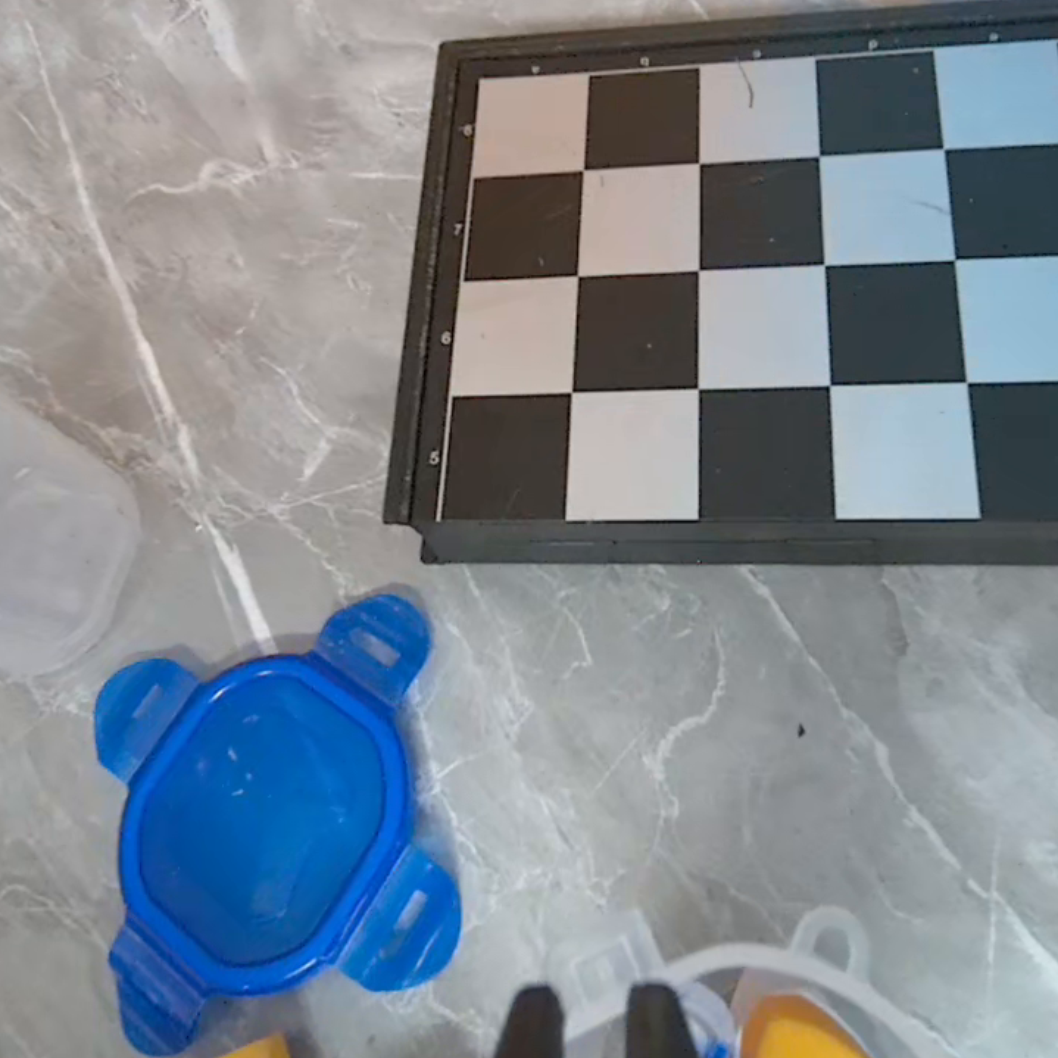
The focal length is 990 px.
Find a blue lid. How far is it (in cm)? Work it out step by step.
Position in the image: (277, 880)
Endpoints: (120, 841), (411, 809)
Size in pixels = √((411 − 120)² + (841 − 809)²) = 293 px
True size ≈ 8.5 cm
Distance from the camera = focal length × true size / size in pixels = 990 × 8.5 / 293 = 28.7 cm
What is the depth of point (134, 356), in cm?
35.1
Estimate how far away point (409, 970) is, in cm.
26.4
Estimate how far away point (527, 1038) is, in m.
0.085
